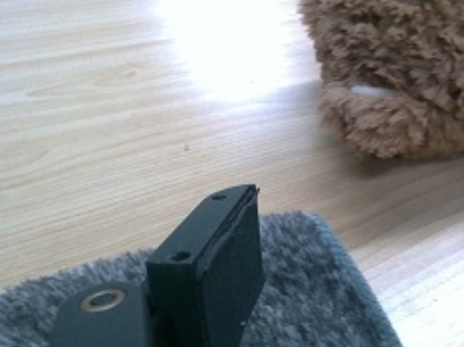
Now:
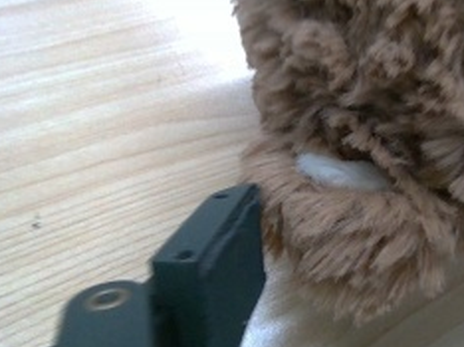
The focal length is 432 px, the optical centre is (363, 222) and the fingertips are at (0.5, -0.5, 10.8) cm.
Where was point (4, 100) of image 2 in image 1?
[161, 88]
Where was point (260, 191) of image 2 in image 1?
[329, 108]
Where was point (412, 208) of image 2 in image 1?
[405, 101]
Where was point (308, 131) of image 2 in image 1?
[357, 75]
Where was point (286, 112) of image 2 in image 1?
[346, 67]
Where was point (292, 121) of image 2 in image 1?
[349, 72]
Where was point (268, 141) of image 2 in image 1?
[336, 83]
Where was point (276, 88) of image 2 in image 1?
[342, 55]
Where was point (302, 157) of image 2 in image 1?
[353, 87]
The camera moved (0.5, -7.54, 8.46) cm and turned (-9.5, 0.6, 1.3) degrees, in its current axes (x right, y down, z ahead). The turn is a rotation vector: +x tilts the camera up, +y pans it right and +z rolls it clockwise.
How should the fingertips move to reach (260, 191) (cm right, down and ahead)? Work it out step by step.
Same point in image 1: (329, 108)
Lens distortion: small
Without the rotation = (329, 108) rotated by (9.5, -0.6, -1.3) degrees = (319, 28)
Parallax in y = 28 - 191 = -163 px
Pixels from centre = 28 - 222 = -194 px
Depth = (focal length * move down - pixels from centre * move ahead) / parallax = (432 * (-7.54) - (-194) * 8.46) / (-163) = (-3257.28 - (-1641.24)) / (-163) = -1616.04 / (-163) = 9.9 cm
Right of the camera = (x - centre x) * depth / focal length = (260 - 363) * 9.9 / 432 = -2.4 cm
Down from the camera = (y - centre y) * depth / focal length = (191 - 222) * 9.9 / 432 = -0.7 cm
From the fingertips = (right, down, depth) - fingertips = (-2.4, -0.7, 9.9) - (0.5, -0.5, 10.8) = (-2.9, -0.2, -0.9) cm
If I closed now, would that point be between the fingertips? maybe
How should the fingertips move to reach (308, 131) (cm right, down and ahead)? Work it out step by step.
Same point in image 1: (357, 75)
Lens distortion: small
Without the rotation = (357, 75) rotated by (9.5, -0.6, -1.3) degrees = (347, -10)
Parallax in y = -10 - 131 = -141 px
Pixels from centre = -10 - 222 = -232 px
Depth = (focal length * move down - pixels from centre * move ahead) / parallax = (432 * (-7.54) - (-232) * 8.46) / (-141) = (-3257.28 - (-1962.72)) / (-141) = -1294.56 / (-141) = 9.2 cm
Right of the camera = (x - centre x) * depth / focal length = (308 - 363) * 9.2 / 432 = -1.2 cm
Down from the camera = (y - centre y) * depth / focal length = (131 - 222) * 9.2 / 432 = -1.9 cm
From the fingertips = (right, down, depth) - fingertips = (-1.2, -1.9, 9.2) - (0.5, -0.5, 10.8) = (-1.7, -1.4, -1.6) cm
If I closed now, would that point be between the fingertips? no
